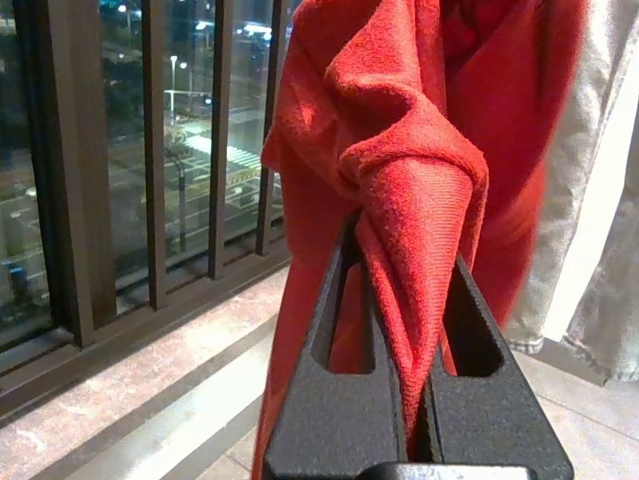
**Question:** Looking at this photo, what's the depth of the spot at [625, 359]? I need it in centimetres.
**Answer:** ~65.5 cm

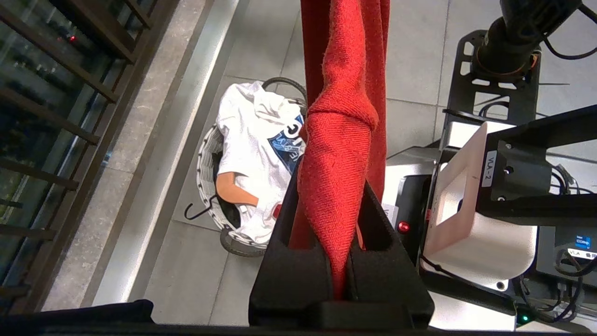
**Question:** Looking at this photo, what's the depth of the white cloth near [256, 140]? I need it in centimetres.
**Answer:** ~78.7 cm

